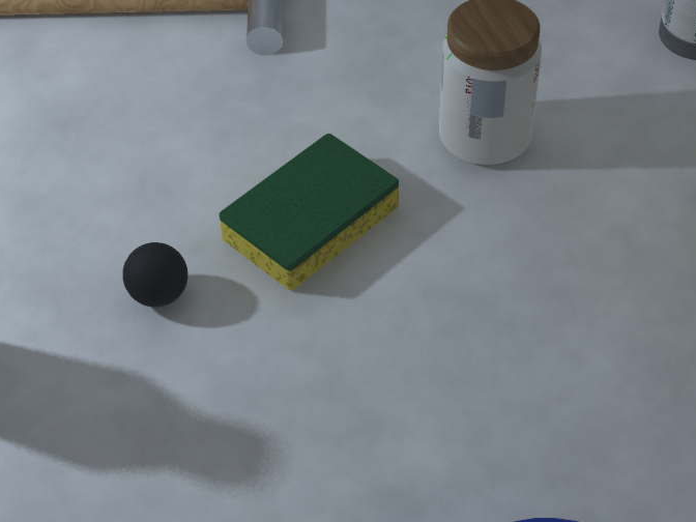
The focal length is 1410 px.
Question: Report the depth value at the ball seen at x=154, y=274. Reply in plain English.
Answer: Approximately 0.842 meters.

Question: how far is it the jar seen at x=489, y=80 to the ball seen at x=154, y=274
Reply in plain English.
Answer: Around 0.241 meters, point to point.

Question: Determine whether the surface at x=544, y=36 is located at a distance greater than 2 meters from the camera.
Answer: nope

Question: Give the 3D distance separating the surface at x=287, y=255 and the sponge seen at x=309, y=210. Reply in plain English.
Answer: It's about 0.039 meters.

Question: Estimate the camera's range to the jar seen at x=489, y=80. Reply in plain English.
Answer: Maybe 0.880 meters.

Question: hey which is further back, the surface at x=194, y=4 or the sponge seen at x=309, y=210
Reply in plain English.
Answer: That's the surface at x=194, y=4.

